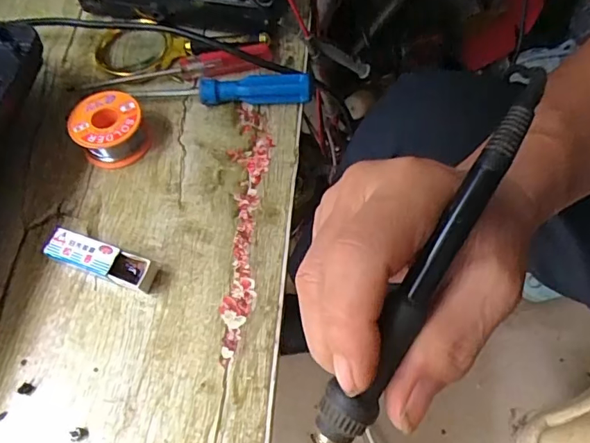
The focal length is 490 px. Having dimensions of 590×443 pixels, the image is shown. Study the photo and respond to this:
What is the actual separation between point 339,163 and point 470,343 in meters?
0.625

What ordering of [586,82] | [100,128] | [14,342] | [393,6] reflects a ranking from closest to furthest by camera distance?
[586,82]
[14,342]
[100,128]
[393,6]

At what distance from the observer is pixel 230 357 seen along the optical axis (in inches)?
12.11

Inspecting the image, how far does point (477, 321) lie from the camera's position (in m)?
0.183

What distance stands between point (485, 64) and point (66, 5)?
0.709m

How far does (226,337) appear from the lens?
0.313 metres

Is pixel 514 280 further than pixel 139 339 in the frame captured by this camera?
No

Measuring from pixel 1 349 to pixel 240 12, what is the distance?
32.1cm

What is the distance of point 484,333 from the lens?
0.598ft

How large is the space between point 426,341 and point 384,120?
617 millimetres

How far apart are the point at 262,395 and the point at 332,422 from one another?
12.7 centimetres

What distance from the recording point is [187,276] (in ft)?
1.097

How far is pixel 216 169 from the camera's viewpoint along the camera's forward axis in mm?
376

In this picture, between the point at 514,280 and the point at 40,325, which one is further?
the point at 40,325

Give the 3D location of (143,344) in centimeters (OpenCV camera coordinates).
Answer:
(-9.8, 7.9, 31.3)

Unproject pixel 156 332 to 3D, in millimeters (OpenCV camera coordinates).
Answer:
(-90, 72, 316)

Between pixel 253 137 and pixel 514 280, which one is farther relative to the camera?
pixel 253 137

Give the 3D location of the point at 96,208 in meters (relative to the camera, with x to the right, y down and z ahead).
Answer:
(-0.148, -0.010, 0.363)

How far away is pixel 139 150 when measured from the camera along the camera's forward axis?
1.277 feet

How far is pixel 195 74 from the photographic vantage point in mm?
417

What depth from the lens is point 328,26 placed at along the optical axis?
0.817 meters

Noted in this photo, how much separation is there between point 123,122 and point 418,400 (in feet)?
0.962

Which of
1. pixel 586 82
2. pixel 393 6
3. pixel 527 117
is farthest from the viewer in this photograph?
pixel 393 6
